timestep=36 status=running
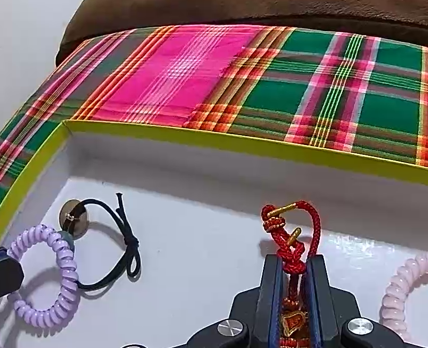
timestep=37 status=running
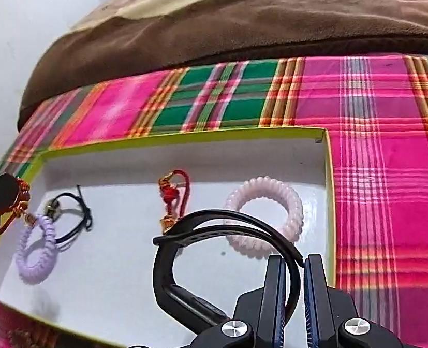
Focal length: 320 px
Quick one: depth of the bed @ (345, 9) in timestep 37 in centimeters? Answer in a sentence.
It's roughly 58.7 centimetres from the lens.
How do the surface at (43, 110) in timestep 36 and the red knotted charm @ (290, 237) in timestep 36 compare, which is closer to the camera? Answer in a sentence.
I'd say the red knotted charm @ (290, 237) in timestep 36.
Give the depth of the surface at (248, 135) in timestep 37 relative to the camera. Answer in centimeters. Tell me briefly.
Somewhere near 22.3 centimetres.
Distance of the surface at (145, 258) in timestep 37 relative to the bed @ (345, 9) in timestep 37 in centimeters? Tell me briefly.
64.9 centimetres
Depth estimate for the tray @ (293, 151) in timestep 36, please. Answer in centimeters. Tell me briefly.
About 13.5 centimetres.
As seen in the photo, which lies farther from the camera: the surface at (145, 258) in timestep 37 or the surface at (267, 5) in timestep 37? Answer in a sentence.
The farther one is the surface at (267, 5) in timestep 37.
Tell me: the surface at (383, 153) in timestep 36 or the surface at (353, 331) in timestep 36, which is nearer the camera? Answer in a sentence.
That's the surface at (353, 331) in timestep 36.
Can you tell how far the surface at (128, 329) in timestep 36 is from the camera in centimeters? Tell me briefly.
13.4 centimetres from the camera.
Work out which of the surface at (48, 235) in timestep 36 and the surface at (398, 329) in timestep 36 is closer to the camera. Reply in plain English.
The surface at (398, 329) in timestep 36, by the look of it.
